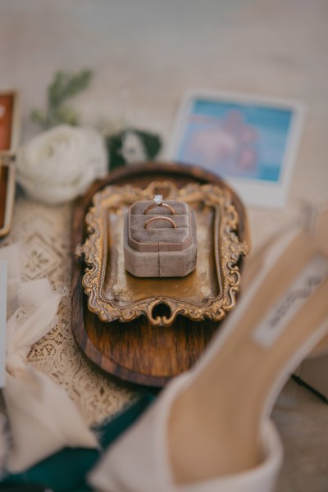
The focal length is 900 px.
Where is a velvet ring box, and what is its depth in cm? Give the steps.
Position in the image: (160, 240)
Opposite edges: (152, 202), (163, 276)
Apparent span = sqrt((163 - 152)^2 + (276 - 202)^2) = 75 px
Physical span: about 4.6 cm
Depth = focal length * physical span / apparent span = 900 * 4.6 / 75 = 55.2 cm
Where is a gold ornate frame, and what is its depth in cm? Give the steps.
Position in the image: (173, 301)
Opposite edges: (86, 268), (247, 248)
Apparent span = sqrt((247 - 86)^2 + (268 - 248)^2) = 162 px
Physical span: about 10.1 cm
Depth = focal length * physical span / apparent span = 900 * 10.1 / 162 = 56.1 cm
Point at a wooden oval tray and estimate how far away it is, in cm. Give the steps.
Position in the image: (148, 330)
Opposite edges: (133, 381), (166, 165)
Apparent span = sqrt((166 - 133)^2 + (381 - 165)^2) = 219 px
Physical span: about 13.1 cm
Depth = focal length * physical span / apparent span = 900 * 13.1 / 219 = 53.8 cm
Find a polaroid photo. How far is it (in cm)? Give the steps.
Position in the image: (240, 142)
Opposite edges: (178, 114), (293, 166)
Apparent span = sqrt((293 - 178)^2 + (166 - 114)^2) = 126 px
Physical span: about 10.2 cm
Depth = focal length * physical span / apparent span = 900 * 10.2 / 126 = 72.9 cm
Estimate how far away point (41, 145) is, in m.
0.636
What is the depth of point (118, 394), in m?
0.533
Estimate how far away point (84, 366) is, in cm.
54.6
